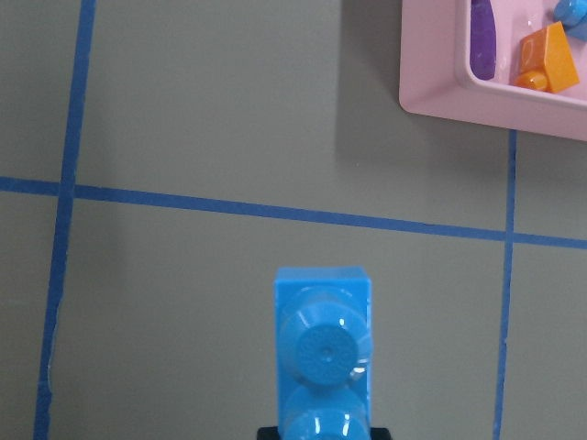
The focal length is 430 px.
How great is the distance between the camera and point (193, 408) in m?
0.33

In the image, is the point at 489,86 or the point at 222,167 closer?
the point at 489,86

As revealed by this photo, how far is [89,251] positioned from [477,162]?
0.35m

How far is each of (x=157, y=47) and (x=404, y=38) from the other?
0.697 feet

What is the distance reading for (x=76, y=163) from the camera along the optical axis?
31.0 cm

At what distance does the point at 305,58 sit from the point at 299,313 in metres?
0.28

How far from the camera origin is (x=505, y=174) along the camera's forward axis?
1.402 ft

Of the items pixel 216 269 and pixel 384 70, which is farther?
pixel 384 70

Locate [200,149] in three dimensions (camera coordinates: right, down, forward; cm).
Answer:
(-7.4, -5.7, 33.6)

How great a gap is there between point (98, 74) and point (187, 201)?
0.11 metres

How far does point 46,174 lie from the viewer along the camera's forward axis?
0.30 m

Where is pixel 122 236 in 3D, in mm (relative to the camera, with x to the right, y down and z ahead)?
(-128, 10, 318)

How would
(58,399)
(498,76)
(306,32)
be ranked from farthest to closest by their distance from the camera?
1. (498,76)
2. (306,32)
3. (58,399)

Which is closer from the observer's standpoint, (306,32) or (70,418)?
(70,418)

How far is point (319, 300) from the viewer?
0.460 ft

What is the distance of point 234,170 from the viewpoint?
0.34m

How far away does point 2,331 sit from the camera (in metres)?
0.29

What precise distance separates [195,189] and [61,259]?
108 millimetres

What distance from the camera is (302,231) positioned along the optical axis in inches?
14.20

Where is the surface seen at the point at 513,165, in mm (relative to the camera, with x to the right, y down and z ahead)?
(221, -58, 431)

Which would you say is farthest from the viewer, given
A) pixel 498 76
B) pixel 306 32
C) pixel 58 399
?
pixel 498 76

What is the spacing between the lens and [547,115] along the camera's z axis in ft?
1.20

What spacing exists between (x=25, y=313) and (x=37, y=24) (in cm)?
20.6
